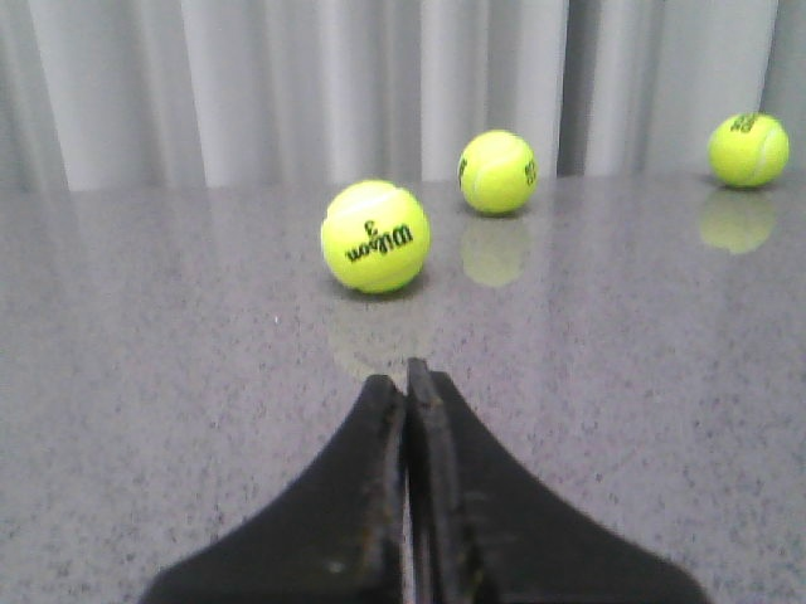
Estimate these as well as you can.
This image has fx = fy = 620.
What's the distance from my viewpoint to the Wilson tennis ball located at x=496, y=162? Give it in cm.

About 51.0 cm.

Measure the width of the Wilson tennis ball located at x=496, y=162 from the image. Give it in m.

It's about 0.066 m across.

